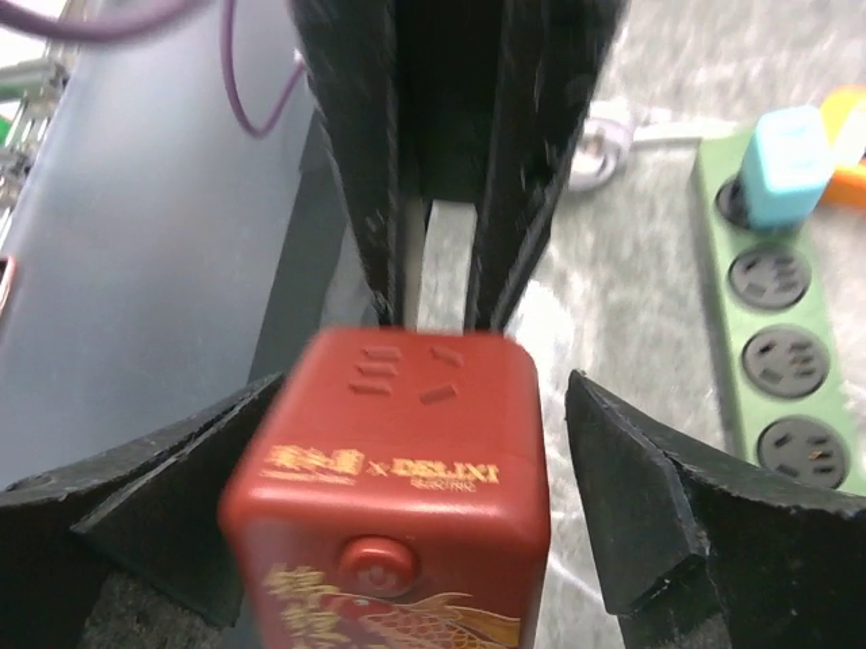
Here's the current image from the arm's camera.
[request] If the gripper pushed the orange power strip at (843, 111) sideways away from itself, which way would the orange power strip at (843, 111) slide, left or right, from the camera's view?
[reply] right
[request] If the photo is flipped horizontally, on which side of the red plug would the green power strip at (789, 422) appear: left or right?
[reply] left
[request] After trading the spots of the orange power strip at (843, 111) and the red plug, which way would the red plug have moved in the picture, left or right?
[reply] right
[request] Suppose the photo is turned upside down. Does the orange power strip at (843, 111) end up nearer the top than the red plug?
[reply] no
